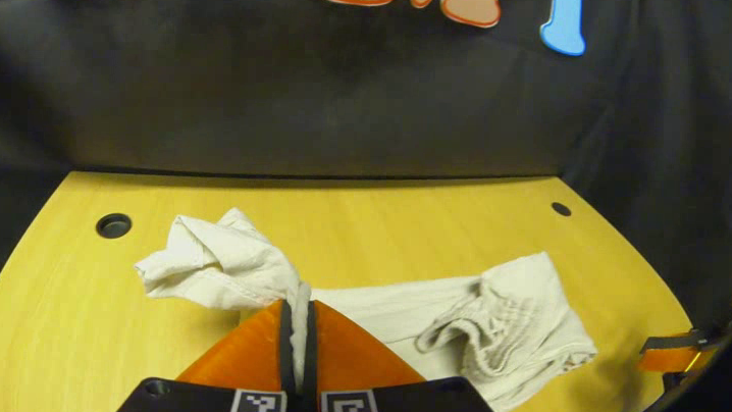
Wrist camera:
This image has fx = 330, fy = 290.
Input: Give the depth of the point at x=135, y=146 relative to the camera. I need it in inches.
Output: 14.8 in
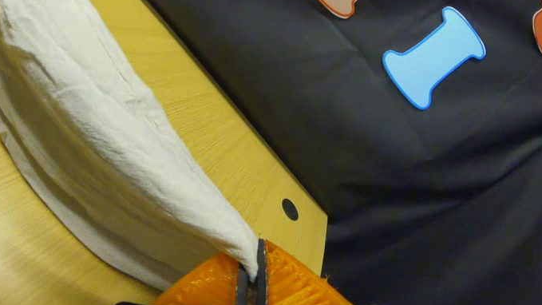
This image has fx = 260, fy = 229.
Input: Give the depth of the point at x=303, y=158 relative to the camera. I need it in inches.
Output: 25.1 in
